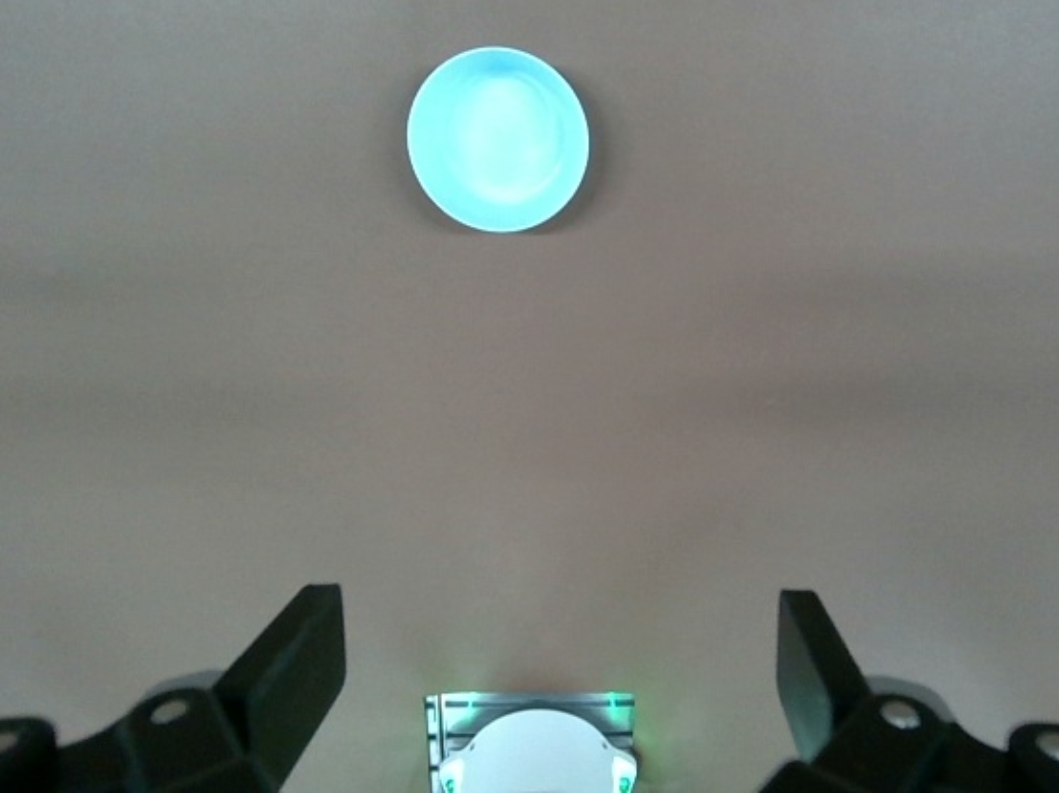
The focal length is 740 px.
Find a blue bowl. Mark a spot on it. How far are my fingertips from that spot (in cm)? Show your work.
Where the fingertips would meet: at (567, 606), depth: about 16.4 cm
Blue bowl: at (497, 138), depth: about 53.1 cm
Forward = object depth - fingertip depth = 53.1 - 16.4 = 36.7 cm
Right of the fingertips: about -7.4 cm
Down from the fingertips: about -20.3 cm
Distance = sqrt(forward^2 + right^2 + down^2) = sqrt(36.7^2 + (-7.4)^2 + (-20.3)^2) = 42.6 cm
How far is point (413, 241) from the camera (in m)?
0.551
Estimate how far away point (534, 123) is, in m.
0.528
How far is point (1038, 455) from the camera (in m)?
0.632
